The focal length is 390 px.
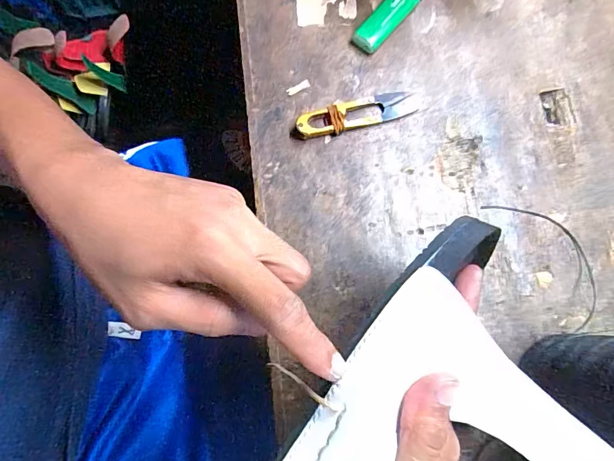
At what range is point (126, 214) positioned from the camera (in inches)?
7.28

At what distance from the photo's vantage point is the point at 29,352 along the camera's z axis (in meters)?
0.343

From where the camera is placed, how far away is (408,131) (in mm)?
319

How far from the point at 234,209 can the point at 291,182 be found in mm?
117

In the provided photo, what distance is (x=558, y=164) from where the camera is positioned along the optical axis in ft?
1.041

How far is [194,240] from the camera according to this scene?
0.571ft

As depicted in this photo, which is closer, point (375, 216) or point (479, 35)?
point (375, 216)

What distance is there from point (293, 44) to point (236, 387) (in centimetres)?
32.8

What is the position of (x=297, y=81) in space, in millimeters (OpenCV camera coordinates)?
(-8, -125, 324)

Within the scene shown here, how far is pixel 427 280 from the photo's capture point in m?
0.190

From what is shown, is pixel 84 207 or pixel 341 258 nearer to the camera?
pixel 84 207

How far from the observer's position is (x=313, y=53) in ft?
1.083

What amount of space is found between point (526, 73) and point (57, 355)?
481mm

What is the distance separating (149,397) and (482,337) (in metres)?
0.322

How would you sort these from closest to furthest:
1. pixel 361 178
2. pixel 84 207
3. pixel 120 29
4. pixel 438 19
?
pixel 84 207
pixel 361 178
pixel 438 19
pixel 120 29

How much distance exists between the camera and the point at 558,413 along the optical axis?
0.194m

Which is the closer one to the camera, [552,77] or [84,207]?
[84,207]

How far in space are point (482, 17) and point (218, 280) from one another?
33.1cm

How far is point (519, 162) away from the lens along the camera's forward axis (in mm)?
316

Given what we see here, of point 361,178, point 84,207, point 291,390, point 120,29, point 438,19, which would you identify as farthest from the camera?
point 120,29

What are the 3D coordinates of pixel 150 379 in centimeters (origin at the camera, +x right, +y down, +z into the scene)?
(-15.2, 14.4, 38.1)

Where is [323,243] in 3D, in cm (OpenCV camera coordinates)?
(1.2, 1.0, 30.0)

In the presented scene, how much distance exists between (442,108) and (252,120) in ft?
0.519
